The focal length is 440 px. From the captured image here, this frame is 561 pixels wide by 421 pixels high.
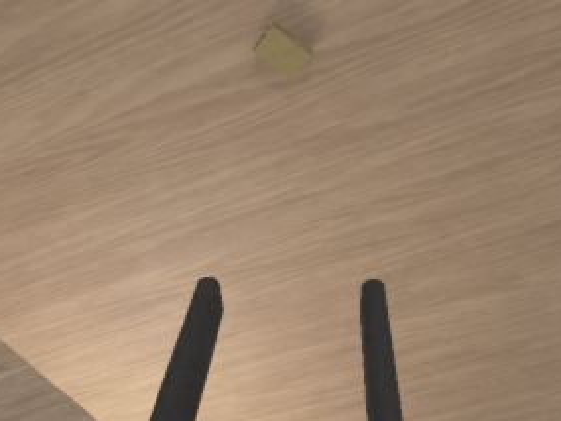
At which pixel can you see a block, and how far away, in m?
(282, 50), 0.284 m

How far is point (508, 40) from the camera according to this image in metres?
0.28

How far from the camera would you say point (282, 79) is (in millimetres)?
310

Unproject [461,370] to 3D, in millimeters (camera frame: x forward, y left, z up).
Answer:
(508, -207, -179)

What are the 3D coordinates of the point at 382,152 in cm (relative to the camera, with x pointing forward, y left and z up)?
(34.1, -8.2, 4.8)

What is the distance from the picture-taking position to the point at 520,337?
0.47 m

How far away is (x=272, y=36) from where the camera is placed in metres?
0.28

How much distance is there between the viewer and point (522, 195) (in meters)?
0.36

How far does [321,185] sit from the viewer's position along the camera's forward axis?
14.31 inches

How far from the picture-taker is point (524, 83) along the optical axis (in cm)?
29.9

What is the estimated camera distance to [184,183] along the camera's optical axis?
0.37 meters
